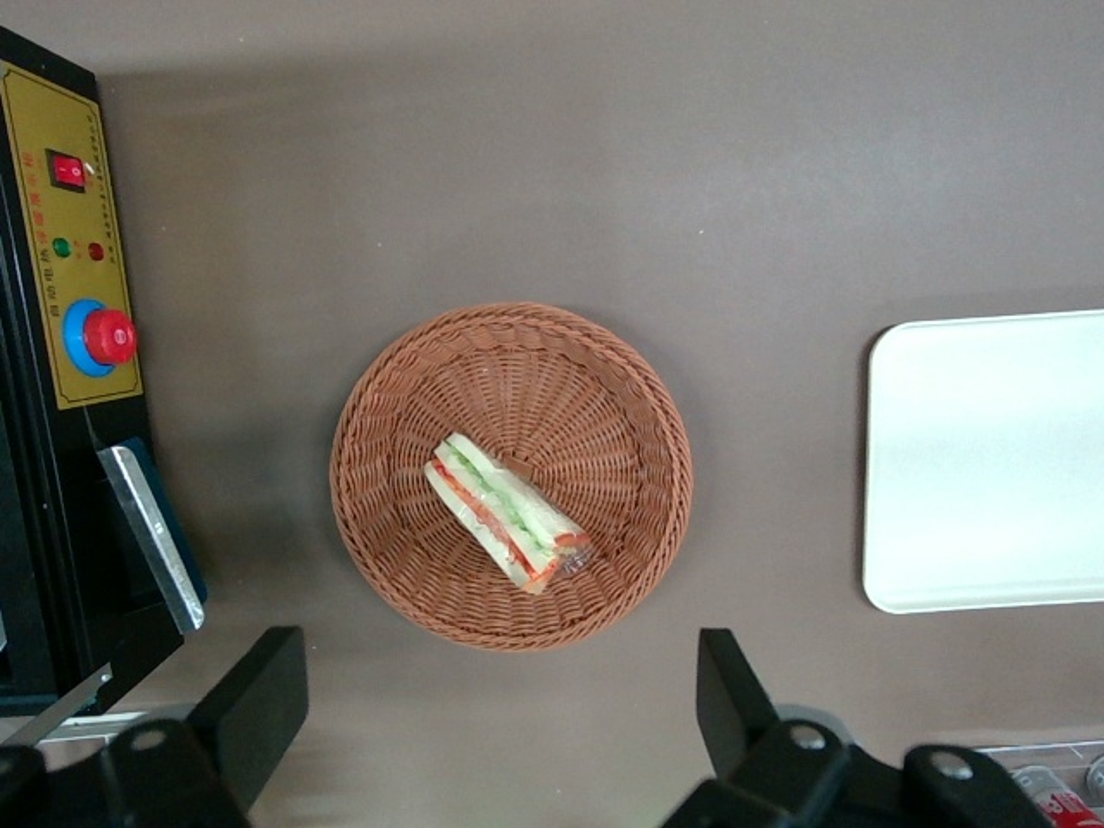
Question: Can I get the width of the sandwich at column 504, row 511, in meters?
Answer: 0.061 m

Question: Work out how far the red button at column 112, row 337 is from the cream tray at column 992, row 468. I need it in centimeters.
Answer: 72.9 cm

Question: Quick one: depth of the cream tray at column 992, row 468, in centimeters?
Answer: 58.7 cm

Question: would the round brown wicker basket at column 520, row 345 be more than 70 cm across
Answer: No

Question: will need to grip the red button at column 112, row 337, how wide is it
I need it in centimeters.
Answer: 3.6 cm

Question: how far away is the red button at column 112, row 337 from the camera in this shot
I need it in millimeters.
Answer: 496 mm

